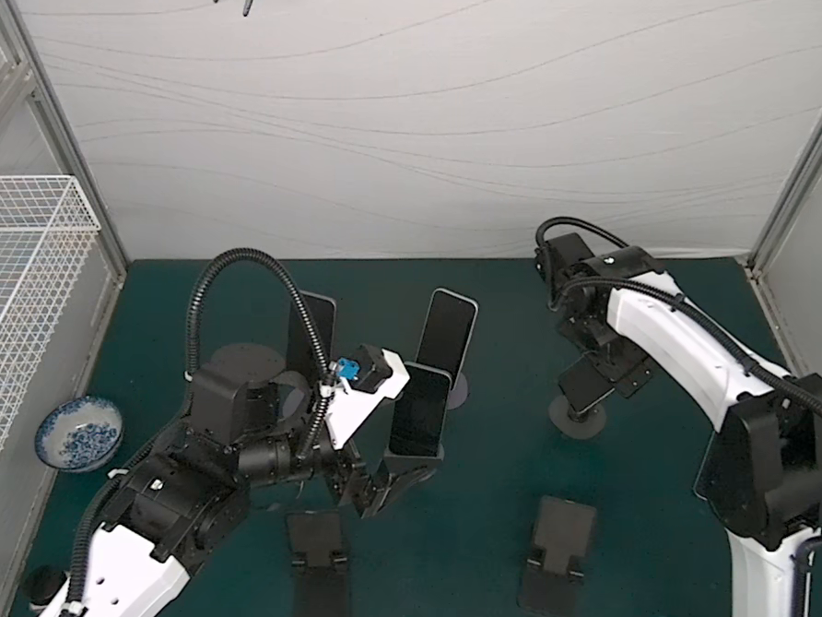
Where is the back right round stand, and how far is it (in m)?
(585, 424), 1.031 m
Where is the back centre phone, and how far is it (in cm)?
(451, 320), 97.2 cm
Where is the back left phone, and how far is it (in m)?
(311, 331), 0.551 m
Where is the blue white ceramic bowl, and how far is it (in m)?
(92, 426), 0.998 m
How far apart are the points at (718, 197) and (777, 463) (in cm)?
76.7
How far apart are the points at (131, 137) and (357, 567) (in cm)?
74.6
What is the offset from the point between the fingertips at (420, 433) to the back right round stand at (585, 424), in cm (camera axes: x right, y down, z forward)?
25.4, 4.5, 36.3
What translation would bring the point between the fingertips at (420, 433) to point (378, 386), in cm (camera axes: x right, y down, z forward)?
-3.6, -5.6, -9.9
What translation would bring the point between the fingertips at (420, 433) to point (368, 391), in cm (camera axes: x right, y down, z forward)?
-4.5, -5.2, -9.8
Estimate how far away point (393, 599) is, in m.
0.86
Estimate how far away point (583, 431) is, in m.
1.02
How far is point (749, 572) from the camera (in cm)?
60.4
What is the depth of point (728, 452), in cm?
55.0
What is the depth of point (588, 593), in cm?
86.1
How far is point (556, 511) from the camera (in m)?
0.82
